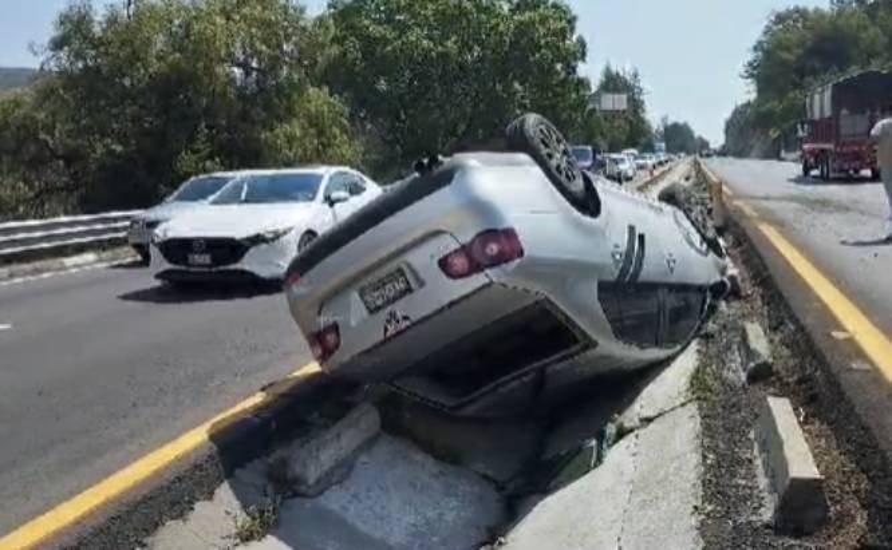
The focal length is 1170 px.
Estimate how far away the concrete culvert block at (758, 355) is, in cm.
699.2
